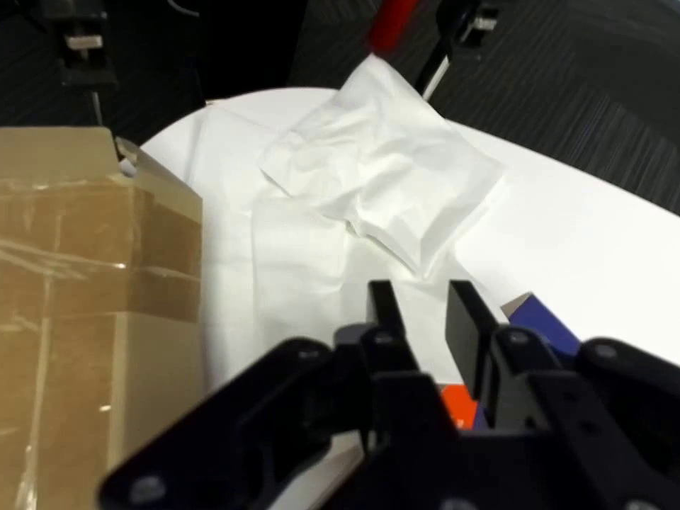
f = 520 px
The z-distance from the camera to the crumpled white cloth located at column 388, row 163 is 32cm.
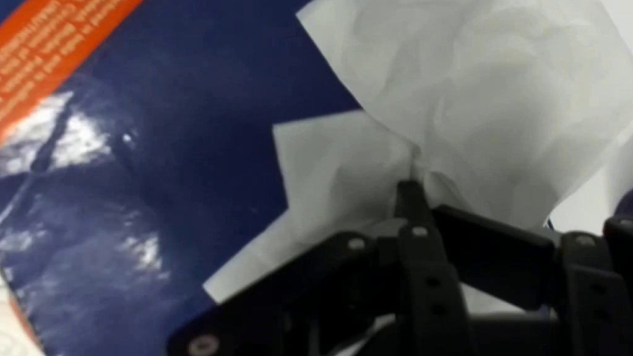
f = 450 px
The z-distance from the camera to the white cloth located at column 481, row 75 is 17cm.
